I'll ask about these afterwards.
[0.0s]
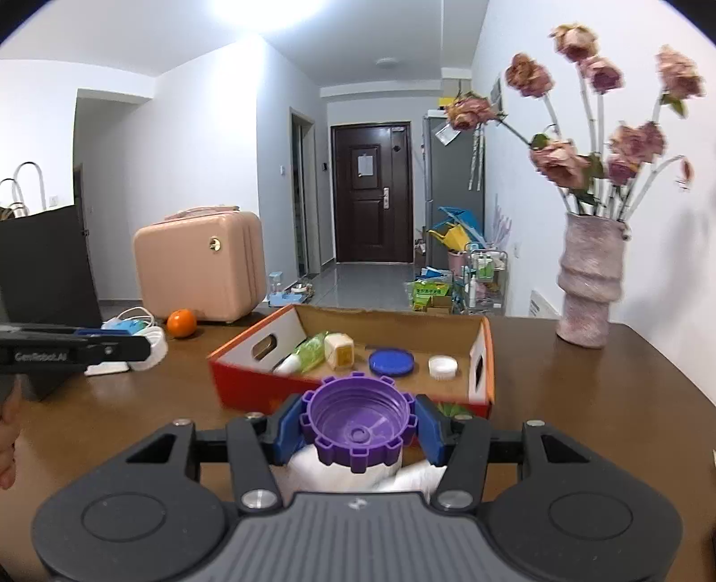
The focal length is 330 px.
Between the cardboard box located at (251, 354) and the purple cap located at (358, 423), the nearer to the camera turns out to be the purple cap.
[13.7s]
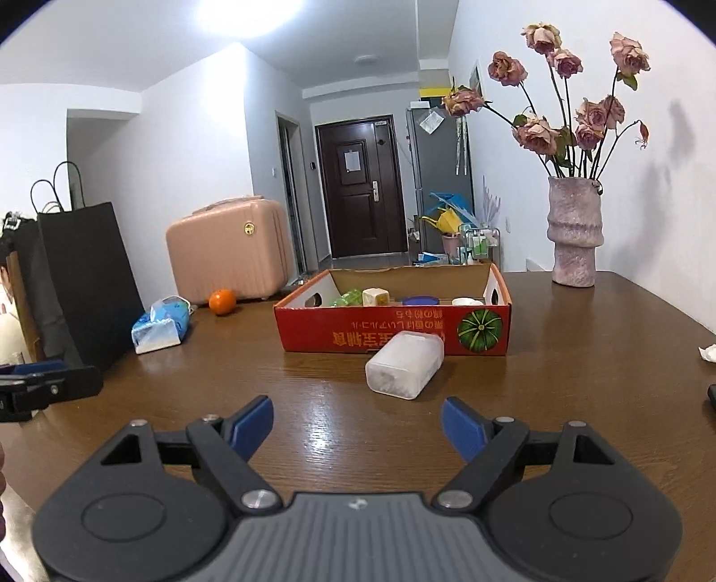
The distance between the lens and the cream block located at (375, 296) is 57 cm.
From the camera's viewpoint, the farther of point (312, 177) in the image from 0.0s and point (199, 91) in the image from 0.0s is point (312, 177) in the image from 0.0s.
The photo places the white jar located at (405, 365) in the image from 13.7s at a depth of 35 cm.
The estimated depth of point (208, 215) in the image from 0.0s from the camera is 62 cm.
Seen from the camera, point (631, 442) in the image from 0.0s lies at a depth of 27 cm.
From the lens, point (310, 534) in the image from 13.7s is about 5 cm away.
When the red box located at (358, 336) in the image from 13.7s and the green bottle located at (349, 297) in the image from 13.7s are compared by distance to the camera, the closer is the red box.
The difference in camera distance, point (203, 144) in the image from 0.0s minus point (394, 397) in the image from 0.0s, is 242 cm.
